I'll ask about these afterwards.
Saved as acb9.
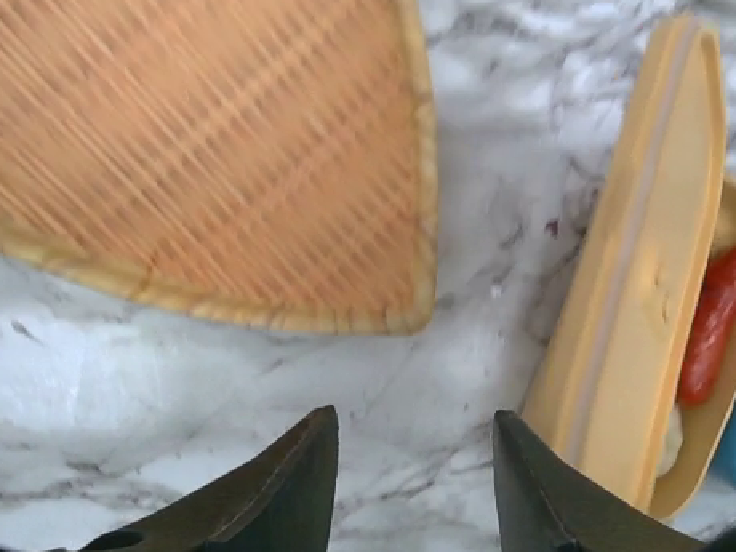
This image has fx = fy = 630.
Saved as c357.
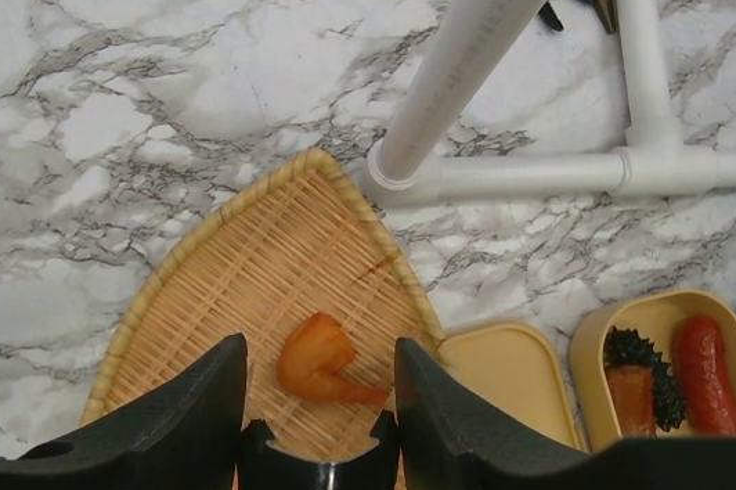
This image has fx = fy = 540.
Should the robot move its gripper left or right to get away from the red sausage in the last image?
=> left
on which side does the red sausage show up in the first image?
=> right
